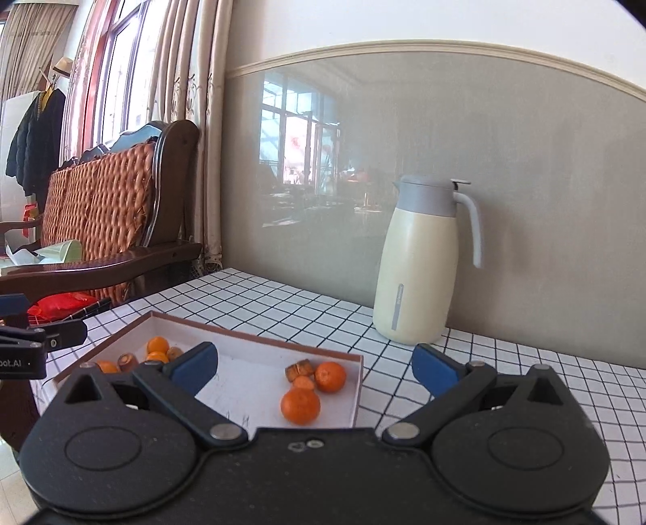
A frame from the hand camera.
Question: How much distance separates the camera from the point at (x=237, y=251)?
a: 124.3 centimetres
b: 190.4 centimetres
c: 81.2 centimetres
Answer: c: 81.2 centimetres

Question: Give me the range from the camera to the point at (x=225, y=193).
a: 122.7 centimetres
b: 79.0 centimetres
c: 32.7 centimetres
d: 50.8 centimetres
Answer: b: 79.0 centimetres

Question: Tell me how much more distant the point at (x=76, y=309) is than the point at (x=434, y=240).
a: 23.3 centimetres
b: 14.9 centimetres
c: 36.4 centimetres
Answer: a: 23.3 centimetres

